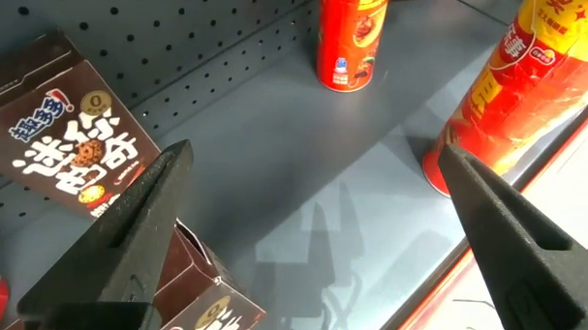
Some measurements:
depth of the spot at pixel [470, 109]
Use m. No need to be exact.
Approximately 0.24 m.

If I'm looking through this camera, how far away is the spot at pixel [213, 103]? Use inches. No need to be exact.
It's about 15 in away.

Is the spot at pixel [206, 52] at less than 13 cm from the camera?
No

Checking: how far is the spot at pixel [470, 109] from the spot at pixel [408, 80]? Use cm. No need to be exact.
Best guess: 15 cm.

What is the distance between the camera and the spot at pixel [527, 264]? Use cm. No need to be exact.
The camera is 8 cm from the spot at pixel [527, 264].

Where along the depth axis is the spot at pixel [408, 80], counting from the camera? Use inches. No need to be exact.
It's 15 in away.

